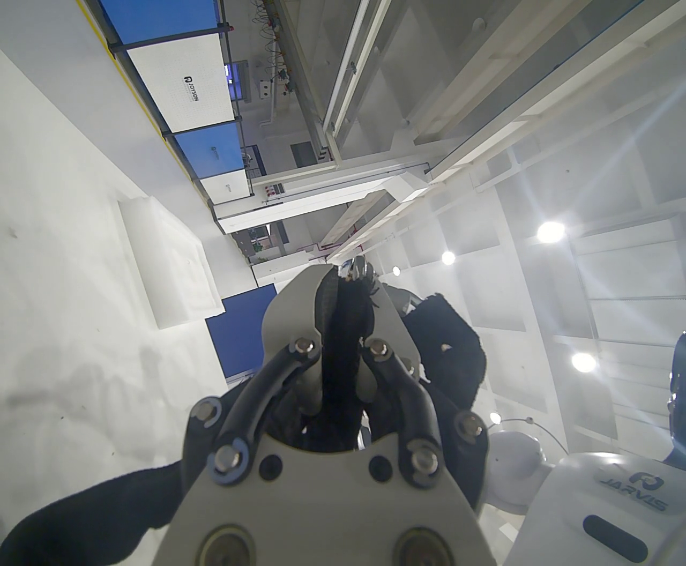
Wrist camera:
Pixel <554, 357> appears at a camera distance of 3.77 m.
From the viewpoint of this photo, pixel <439, 45> is 3.72 m away.
Along the optical axis, pixel <265, 96> is offset behind pixel <521, 258> by 1.86 m.
Out of pixel <606, 278> and pixel <282, 34>, the one further from the camera is pixel <282, 34>.
The segment joining pixel <521, 258> and pixel <554, 357> has a length of 1.61 m.
Looking through the camera, pixel <420, 259> is about 6.07 m away.
The distance from pixel <282, 34> to pixel <420, 259> is 5.43 m.
